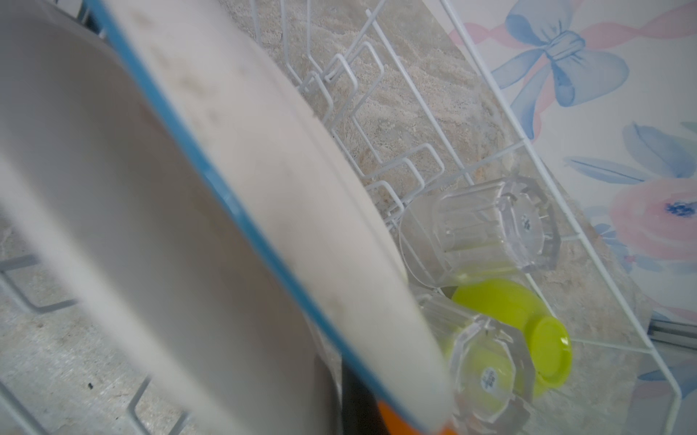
the camera and the spot at pixel (513,202) less than 7 cm apart? -> No.
I need to know: is the spot at pixel (77,372) over 9 cm from the camera? -> Yes.
The spot at pixel (346,420) and the spot at pixel (93,337): which of them is farther from the lens? -> spot at pixel (93,337)
How much distance separates the camera from the spot at pixel (317,362) (cm)? A rough figure will do. Just the number. -> 8
Kindly provide the distance between the spot at pixel (77,372) and the spot at pixel (317,362). (Unit: cm) A rough figure will do. Just the number. -> 20
